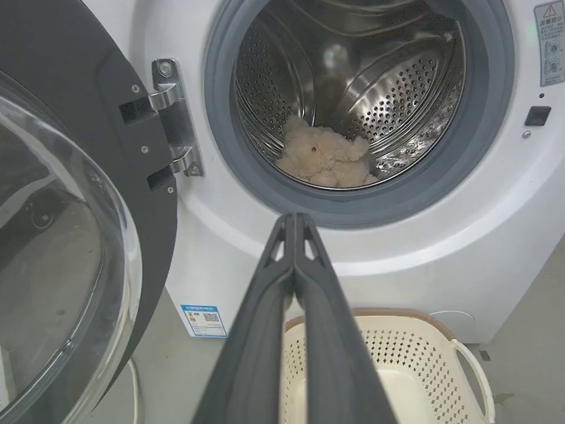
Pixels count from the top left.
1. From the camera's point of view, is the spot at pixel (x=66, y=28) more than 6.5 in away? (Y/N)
Y
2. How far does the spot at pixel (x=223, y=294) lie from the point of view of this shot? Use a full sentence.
The distance between the lens and the spot at pixel (x=223, y=294) is 20.2 in.
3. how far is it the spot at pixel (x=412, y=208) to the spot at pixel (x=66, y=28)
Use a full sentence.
The spot at pixel (x=412, y=208) and the spot at pixel (x=66, y=28) are 15.7 in apart.
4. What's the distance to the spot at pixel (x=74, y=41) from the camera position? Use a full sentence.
The camera's distance to the spot at pixel (x=74, y=41) comes out to 8.6 in.
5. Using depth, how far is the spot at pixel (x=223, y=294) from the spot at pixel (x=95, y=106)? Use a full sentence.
Between the spot at pixel (x=223, y=294) and the spot at pixel (x=95, y=106), the distance is 14.1 in.
